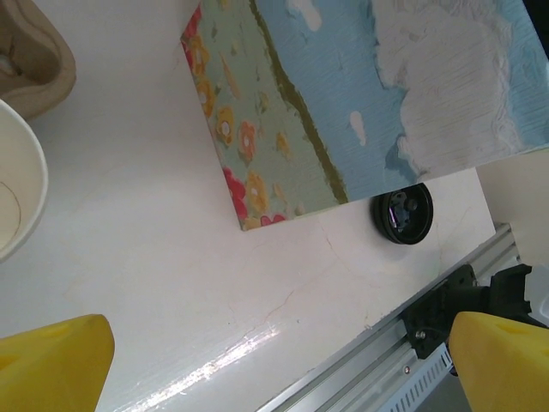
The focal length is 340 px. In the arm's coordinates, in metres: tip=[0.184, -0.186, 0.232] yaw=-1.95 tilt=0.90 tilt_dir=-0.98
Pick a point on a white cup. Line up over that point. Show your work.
White cup: pixel (23, 169)
Spot straight below the gripper: (122, 308)
Error right in the image ≈ -0.073 m
Error up in the image ≈ 0.075 m
Image right, in the arm's axes = (cos(yaw), sin(yaw)) = (cos(-1.95), sin(-1.95)) = (-0.370, -0.929)
Image up, in the arm's axes = (-sin(yaw), cos(yaw)) = (0.929, -0.370)
Move = error right × image right + error up × image up = -0.073 × (-0.370, -0.929) + 0.075 × (0.929, -0.370) = (0.097, 0.040) m
New position = tip + move = (0.184, -0.186) + (0.097, 0.040) = (0.281, -0.146) m
Distance to move = √(0.097² + 0.040²) = 0.105 m
Lined up before the move (within 0.02 m)? 0.105 ≥ 0.02, so no
